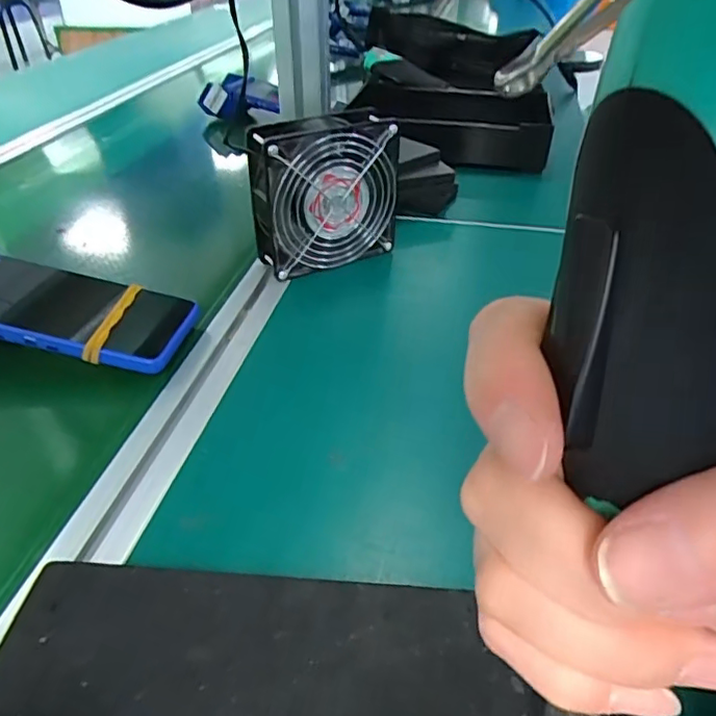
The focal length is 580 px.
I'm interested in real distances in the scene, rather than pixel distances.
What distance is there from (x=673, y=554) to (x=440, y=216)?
0.52 m

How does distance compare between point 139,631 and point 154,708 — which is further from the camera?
point 139,631

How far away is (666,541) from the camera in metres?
0.10

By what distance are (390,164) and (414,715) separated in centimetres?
39.1

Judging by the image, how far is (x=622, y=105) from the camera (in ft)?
0.30

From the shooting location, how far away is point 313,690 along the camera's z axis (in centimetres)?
23.1

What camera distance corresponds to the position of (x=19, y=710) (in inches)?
8.84

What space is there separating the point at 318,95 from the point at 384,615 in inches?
17.30

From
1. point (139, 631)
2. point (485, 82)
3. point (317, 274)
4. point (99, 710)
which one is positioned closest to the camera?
point (99, 710)

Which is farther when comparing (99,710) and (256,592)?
(256,592)

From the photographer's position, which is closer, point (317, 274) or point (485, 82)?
point (317, 274)

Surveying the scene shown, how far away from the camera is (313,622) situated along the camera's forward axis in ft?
0.83

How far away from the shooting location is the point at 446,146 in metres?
0.71

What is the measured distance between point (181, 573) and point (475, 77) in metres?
1.01

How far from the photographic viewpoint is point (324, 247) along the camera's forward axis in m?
0.48

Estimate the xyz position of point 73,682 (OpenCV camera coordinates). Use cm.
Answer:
(-11.4, 13.0, 23.3)

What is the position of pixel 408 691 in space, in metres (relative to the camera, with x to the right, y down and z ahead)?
(0.020, 0.133, 0.230)

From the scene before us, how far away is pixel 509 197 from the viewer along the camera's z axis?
2.029 feet

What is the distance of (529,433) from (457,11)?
2041 mm

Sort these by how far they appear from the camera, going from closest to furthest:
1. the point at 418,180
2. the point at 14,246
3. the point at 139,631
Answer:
the point at 139,631
the point at 418,180
the point at 14,246

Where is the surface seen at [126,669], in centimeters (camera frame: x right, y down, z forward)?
(-9.4, 12.7, 23.6)

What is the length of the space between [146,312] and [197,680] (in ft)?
0.88

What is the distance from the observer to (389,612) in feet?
0.84
